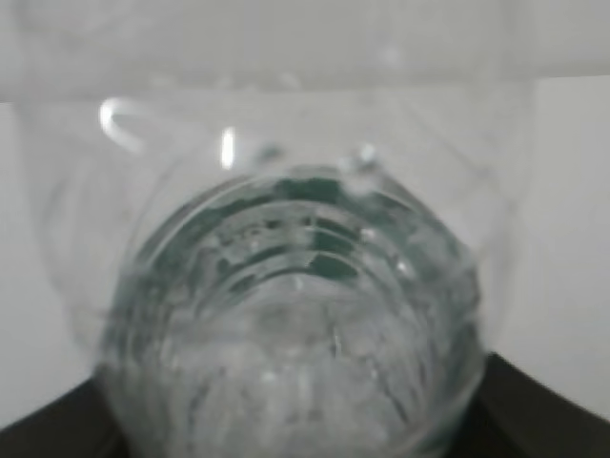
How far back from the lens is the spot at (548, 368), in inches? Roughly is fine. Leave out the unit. 6
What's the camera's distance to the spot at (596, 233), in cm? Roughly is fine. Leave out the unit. 19
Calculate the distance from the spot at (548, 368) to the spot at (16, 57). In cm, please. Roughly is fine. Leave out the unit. 45
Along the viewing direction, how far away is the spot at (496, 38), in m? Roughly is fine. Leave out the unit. 0.32
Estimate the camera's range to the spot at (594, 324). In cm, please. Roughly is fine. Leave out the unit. 15
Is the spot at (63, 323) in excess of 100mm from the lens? Yes
